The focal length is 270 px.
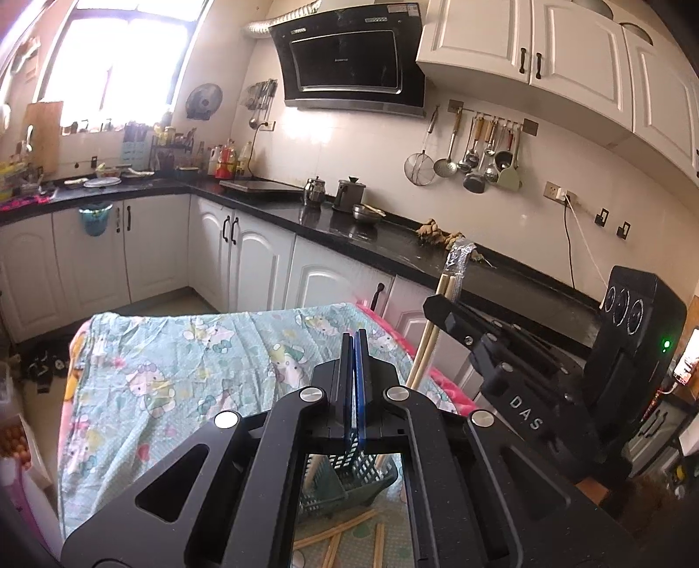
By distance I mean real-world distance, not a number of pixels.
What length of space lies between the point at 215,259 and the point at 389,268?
37.30 inches

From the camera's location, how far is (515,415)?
0.285ft

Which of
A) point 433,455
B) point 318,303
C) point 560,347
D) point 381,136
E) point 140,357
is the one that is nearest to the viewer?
point 433,455

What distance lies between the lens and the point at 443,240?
1.06 meters

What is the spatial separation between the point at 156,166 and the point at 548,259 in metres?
2.29

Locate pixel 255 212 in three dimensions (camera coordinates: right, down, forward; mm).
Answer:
(-368, -263, 1000)

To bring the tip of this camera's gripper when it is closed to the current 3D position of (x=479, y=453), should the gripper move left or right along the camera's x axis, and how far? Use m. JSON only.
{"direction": "right", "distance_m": 0.033}

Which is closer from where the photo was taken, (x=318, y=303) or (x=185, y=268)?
(x=318, y=303)

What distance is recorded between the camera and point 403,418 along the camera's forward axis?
72mm

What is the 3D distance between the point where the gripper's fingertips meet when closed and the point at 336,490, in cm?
21.2

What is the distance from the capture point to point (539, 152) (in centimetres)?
87.7

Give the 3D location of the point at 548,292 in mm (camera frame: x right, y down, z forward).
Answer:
(815, 59, 879)

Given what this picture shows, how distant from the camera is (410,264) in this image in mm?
745

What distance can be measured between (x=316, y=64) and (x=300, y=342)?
1.40m

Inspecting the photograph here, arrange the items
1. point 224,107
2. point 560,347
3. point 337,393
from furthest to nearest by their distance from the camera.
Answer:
point 224,107 > point 560,347 > point 337,393

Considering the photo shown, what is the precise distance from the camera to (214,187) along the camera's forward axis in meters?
1.23

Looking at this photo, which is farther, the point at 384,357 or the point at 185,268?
the point at 185,268

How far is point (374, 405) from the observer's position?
78 millimetres

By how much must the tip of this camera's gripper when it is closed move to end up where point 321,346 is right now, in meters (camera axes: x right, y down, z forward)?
(-0.061, 0.118, 0.462)

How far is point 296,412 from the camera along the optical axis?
0.226 feet

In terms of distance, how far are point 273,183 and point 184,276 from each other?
0.80 metres

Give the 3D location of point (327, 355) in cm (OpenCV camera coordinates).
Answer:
(-4.7, 16.7, 56.7)

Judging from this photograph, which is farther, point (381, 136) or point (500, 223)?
point (381, 136)

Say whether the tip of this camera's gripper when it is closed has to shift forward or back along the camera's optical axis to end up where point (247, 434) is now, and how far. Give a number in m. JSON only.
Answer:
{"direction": "back", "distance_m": 0.067}

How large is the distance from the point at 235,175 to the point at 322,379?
1.84m

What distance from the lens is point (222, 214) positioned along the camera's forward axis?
114.8 cm

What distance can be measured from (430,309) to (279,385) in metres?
0.38
